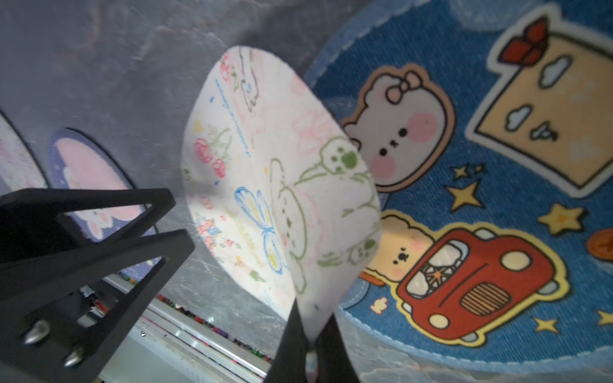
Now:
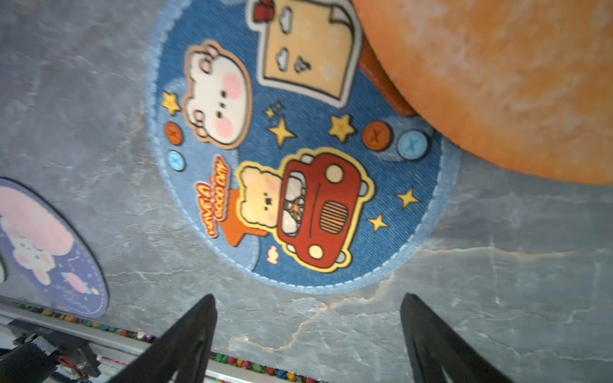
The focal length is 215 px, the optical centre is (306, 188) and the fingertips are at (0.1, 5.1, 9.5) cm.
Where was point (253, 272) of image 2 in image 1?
[345, 310]
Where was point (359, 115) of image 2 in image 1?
[601, 215]
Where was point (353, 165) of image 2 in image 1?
[550, 262]
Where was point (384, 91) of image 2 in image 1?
out of view
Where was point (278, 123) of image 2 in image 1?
[465, 186]
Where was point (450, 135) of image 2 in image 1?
out of view
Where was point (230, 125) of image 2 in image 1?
[392, 167]
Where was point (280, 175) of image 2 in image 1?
[434, 237]
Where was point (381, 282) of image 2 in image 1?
[507, 373]
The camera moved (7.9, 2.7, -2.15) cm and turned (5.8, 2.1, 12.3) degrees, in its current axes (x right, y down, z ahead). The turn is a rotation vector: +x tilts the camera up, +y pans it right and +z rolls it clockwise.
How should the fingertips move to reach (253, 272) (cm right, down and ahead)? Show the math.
Match in image 1: (345, 310)
Lens distortion: small
Corrected for the turn = (345, 310) rotated by (-5.8, -2.1, -12.3) degrees = (368, 328)
Disparity in x = 368 - 253 = 115 px
Pixels from centre = 368 - 306 = 62 px
Depth = (focal length * move right - pixels from centre * move ahead) / disparity = (215 * 7.9 - 62 * (-2.15)) / 115 = (1698.5 - (-133.3)) / 115 = 1831.8 / 115 = 15.9 cm
Right of the camera: about -4.0 cm
Down from the camera: about 5.8 cm
From the fingertips = (right, down, depth) - fingertips = (-4.0, 5.8, 15.9) - (0.1, 5.1, 9.5) = (-4.1, 0.7, 6.4) cm
If I closed now, would that point be between the fingertips? no
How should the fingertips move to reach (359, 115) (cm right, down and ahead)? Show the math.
Match in image 1: (601, 215)
Lens distortion: small
Corrected for the turn = (601, 215) rotated by (-5.8, -2.1, -12.3) degrees = (581, 175)
Disparity in x = 581 - 359 = 222 px
Pixels from centre = 581 - 306 = 275 px
Depth = (focal length * move right - pixels from centre * move ahead) / disparity = (215 * 7.9 - 275 * (-2.15)) / 222 = (1698.5 - (-591.25)) / 222 = 2289.75 / 222 = 10.3 cm
Right of the camera: about 2.6 cm
Down from the camera: about -3.2 cm
From the fingertips = (right, down, depth) - fingertips = (2.6, -3.2, 10.3) - (0.1, 5.1, 9.5) = (2.5, -8.3, 0.8) cm
If I closed now, would that point be between the fingertips? no
